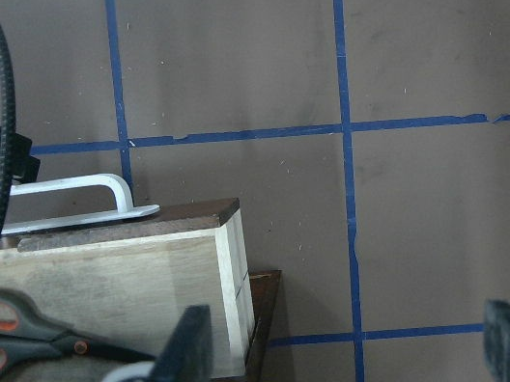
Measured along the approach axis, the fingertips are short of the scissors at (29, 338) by 14.9 centimetres.
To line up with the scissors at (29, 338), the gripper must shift left.
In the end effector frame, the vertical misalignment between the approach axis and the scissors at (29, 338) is 9.2 centimetres down.
